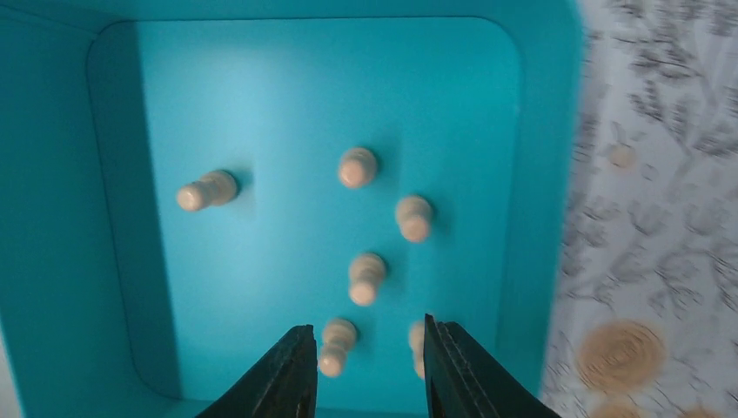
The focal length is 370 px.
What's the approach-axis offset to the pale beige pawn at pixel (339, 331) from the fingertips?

62 millimetres.

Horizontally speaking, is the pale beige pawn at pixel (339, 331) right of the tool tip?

No.

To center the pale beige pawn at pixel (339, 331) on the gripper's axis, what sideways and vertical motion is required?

18 millimetres left, 54 millimetres down.

